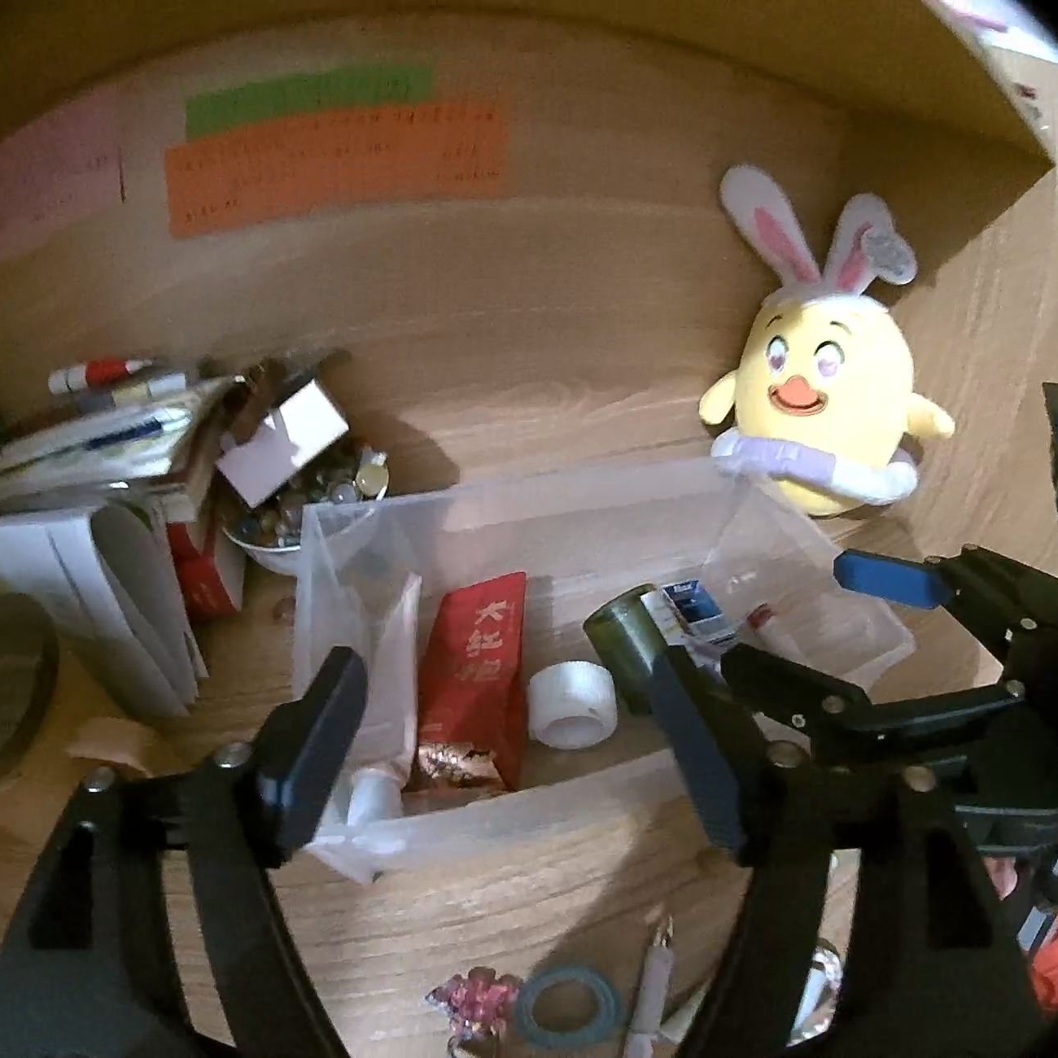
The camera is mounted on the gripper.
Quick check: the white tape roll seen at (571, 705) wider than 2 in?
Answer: No.
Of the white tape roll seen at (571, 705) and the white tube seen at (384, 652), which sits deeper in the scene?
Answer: The white tube.
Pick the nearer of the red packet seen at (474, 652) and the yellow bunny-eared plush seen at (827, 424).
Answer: The red packet.
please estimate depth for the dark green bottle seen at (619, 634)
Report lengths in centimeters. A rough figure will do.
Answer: About 21 cm.
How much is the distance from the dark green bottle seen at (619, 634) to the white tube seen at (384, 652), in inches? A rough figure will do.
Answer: About 4 in.
